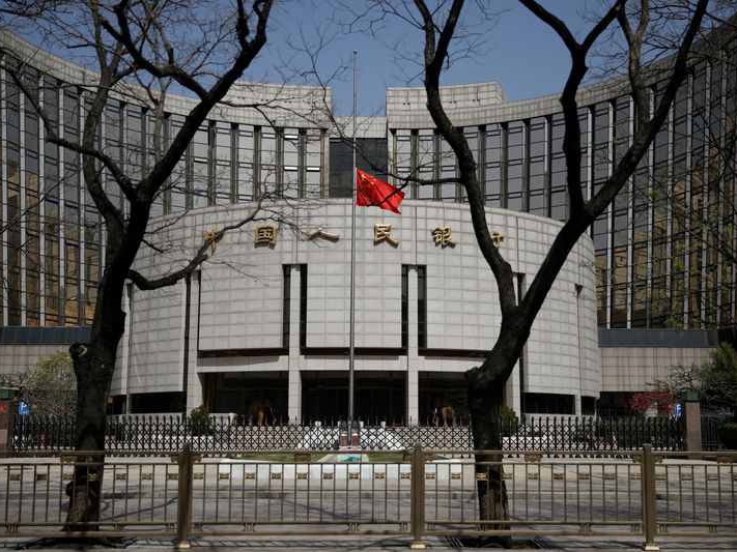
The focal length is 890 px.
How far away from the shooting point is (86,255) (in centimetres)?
7141

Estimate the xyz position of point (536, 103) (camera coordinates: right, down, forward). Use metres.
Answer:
(14.15, -14.59, 75.08)

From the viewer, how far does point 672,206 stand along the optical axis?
61.6ft

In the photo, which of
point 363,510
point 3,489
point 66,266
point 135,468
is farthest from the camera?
point 66,266

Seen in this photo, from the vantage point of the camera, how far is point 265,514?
1448cm

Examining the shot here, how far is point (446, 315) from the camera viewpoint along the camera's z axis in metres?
49.7

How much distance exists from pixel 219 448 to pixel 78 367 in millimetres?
23277

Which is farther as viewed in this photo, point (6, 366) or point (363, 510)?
point (6, 366)

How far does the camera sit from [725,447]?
38.3 m

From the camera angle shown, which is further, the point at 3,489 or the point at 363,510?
the point at 3,489

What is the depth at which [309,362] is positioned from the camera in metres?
48.7

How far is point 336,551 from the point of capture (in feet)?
37.6

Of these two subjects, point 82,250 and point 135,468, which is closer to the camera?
point 135,468

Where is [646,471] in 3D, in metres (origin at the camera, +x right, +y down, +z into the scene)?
(3.70, 2.61, 11.89)

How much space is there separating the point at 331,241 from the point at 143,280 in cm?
3500

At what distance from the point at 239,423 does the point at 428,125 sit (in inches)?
1451

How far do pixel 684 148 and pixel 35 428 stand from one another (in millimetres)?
52088

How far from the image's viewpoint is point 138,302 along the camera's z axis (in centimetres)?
5357

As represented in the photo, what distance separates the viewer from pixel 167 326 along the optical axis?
51421 millimetres

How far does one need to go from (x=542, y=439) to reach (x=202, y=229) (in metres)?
23.7

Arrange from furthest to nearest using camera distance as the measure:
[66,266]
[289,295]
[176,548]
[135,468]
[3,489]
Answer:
1. [66,266]
2. [289,295]
3. [135,468]
4. [3,489]
5. [176,548]

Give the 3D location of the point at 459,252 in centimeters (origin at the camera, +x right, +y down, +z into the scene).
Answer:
(516, -135, 5032)

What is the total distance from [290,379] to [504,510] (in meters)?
36.6
